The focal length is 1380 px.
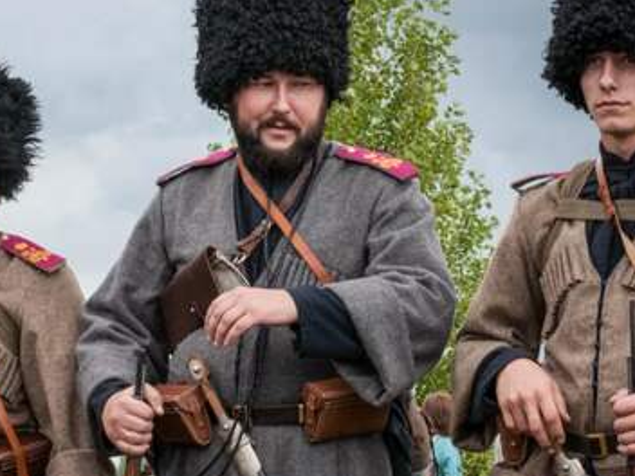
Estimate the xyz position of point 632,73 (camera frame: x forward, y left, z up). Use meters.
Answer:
(4.08, -0.92, 0.48)

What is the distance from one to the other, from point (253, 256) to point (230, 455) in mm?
613

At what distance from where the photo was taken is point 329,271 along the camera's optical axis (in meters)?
4.15

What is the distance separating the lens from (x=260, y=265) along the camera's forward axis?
4.19 m

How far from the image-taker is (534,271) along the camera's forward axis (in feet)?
13.9

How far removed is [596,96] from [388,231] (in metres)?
0.72

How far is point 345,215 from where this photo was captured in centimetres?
423

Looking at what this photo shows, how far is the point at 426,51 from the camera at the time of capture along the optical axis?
18013 mm

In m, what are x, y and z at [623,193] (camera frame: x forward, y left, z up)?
(4.05, -0.88, 0.13)

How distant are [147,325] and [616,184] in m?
1.51

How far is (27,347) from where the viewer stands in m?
4.58

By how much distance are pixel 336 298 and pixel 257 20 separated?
105 centimetres

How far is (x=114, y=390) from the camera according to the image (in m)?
4.13

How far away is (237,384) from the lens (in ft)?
13.4

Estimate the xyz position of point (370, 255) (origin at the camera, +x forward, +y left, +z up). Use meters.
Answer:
(4.17, -0.16, -0.05)

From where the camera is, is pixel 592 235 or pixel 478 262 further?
pixel 478 262

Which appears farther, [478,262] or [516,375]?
[478,262]

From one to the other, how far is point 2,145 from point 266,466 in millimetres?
1685

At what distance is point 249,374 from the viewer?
4.08 m

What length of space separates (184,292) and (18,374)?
2.73 feet

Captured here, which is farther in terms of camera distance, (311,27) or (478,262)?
(478,262)
